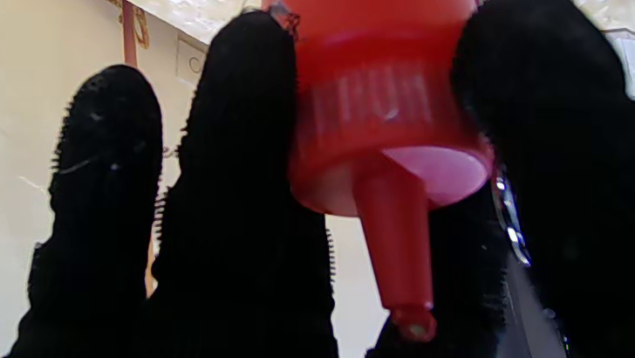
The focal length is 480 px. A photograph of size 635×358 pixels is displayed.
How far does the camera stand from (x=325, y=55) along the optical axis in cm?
9.5

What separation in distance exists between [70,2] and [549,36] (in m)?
0.32

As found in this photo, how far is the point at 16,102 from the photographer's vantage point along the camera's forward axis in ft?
0.84

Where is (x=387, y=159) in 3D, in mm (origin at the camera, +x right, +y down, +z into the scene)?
(12, -4, 87)

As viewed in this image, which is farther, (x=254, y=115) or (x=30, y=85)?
(x=30, y=85)

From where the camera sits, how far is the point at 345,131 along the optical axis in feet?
0.29

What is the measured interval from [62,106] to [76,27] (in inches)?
2.34

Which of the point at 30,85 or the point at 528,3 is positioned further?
the point at 30,85

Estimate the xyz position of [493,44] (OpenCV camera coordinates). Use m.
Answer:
(0.027, -0.021, 0.073)

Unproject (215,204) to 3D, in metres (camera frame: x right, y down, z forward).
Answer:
(-0.019, 0.005, 0.087)

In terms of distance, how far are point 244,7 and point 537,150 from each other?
0.31 m

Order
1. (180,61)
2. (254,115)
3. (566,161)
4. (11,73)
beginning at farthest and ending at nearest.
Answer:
1. (180,61)
2. (11,73)
3. (254,115)
4. (566,161)

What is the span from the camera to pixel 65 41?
292mm

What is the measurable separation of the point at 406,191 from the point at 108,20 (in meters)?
0.31

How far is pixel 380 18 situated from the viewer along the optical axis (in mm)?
93

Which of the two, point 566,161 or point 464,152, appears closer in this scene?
point 566,161

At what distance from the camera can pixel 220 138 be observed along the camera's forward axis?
87mm

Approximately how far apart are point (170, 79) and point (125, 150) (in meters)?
0.29

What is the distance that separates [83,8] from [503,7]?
0.31m

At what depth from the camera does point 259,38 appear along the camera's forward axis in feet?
0.29

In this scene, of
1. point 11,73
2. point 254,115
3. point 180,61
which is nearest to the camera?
point 254,115

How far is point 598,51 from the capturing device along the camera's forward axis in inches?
2.64

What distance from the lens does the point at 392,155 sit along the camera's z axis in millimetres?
86
